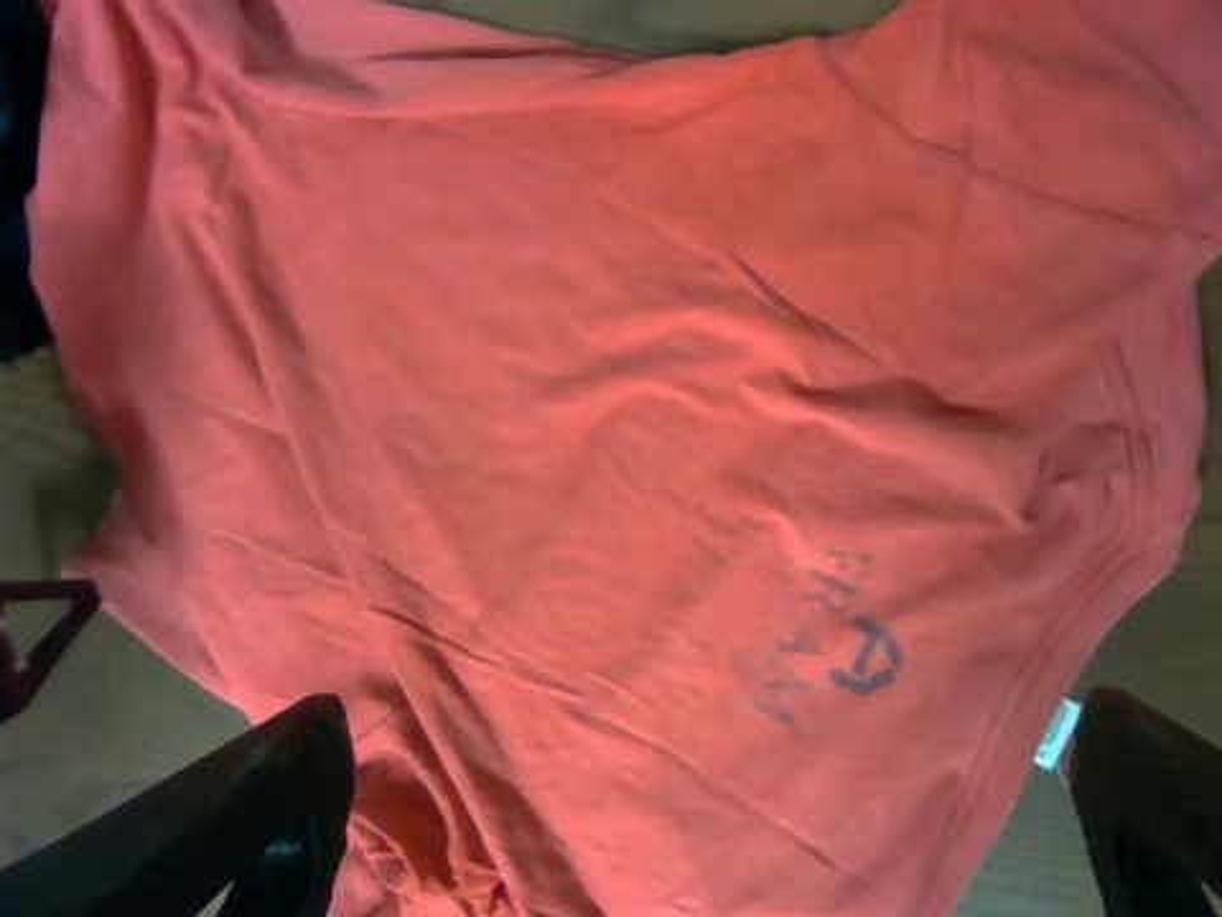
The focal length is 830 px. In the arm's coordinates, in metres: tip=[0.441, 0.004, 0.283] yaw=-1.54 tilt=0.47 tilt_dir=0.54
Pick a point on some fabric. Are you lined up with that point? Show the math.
Fabric: at (637, 378)
Going straight down, the gripper lands at: (861, 519)
Gap right in the image ≈ -0.108 m
Gap up in the image ≈ 0.065 m
Image right, in the arm's axes = (cos(yaw), sin(yaw)) = (cos(-1.54), sin(-1.54)) = (0.031, -1.000)
Image up, in the arm's axes = (-sin(yaw), cos(yaw)) = (1.000, 0.031)
Move = gap right × image right + gap up × image up = -0.108 × (0.031, -1.000) + 0.065 × (1.000, 0.031) = (0.062, 0.110) m
New position = tip + move = (0.441, 0.004) + (0.062, 0.110) = (0.503, 0.114) m
Length of the move = √(0.062² + 0.110²) = 0.126 m
Lined up (within 0.02 m)? 0.126 ≥ 0.02, so no
